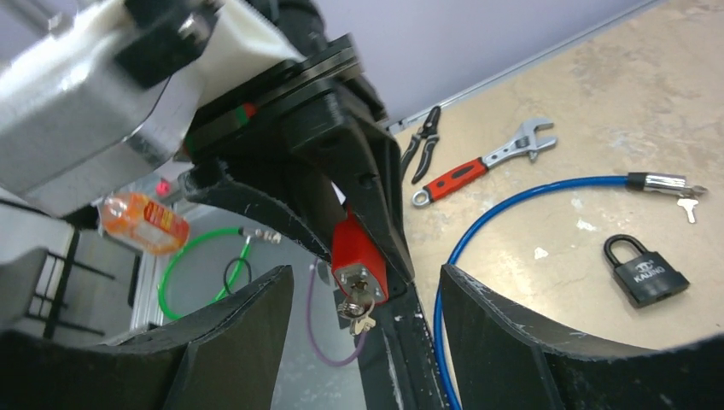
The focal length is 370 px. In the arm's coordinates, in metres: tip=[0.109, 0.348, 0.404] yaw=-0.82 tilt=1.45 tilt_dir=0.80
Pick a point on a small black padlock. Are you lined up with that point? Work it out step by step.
Small black padlock: pixel (650, 281)
Where the gripper would land, going straight down: (364, 275)
Offset right in the image ~ 0.194 m
Offset up in the image ~ 0.111 m
Image right, in the arm's axes = (cos(yaw), sin(yaw)) = (cos(-0.82), sin(-0.82)) = (0.682, -0.731)
Image up, in the arm's axes = (-sin(yaw), cos(yaw)) = (0.731, 0.682)
Move = offset right * image right + offset up * image up = 0.194 * (0.682, -0.731) + 0.111 * (0.731, 0.682) = (0.213, -0.066) m
Goal = tip + move = (0.109, 0.348) + (0.213, -0.066) = (0.322, 0.282) m
Distance to move = sqrt(0.213**2 + (-0.066)**2) = 0.223 m
Lined up (within 0.02 m)? 0.223 >= 0.02, so no
